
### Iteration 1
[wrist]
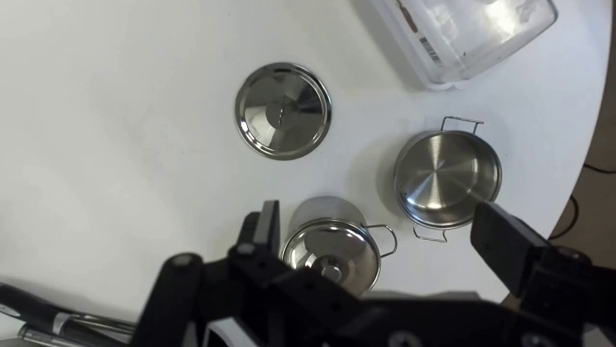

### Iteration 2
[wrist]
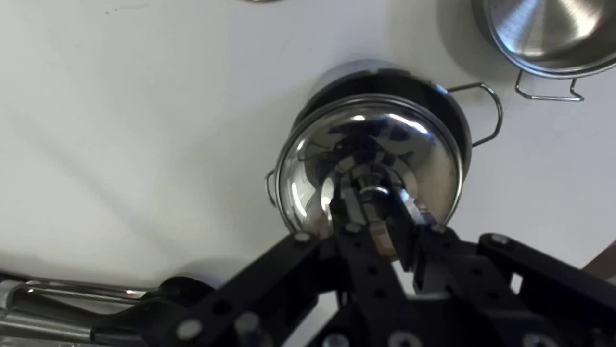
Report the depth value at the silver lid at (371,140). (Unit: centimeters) It's about 17.5 cm away.
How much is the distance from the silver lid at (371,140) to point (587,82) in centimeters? Looks like 16.9 cm.
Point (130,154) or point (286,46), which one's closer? That would be point (286,46).
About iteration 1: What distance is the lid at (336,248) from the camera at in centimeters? The lid at (336,248) sits about 33.5 cm away.
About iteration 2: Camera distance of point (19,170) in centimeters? The depth is 28.9 cm.
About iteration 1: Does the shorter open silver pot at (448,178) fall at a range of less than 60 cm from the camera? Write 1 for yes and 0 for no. 1
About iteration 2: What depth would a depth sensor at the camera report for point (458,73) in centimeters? Looks like 23.7 cm.
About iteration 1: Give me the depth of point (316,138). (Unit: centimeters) Looks like 37.2 cm.
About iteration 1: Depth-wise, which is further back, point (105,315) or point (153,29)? Point (105,315) is the farther one.
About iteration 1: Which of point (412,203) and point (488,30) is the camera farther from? The more distant is point (412,203).
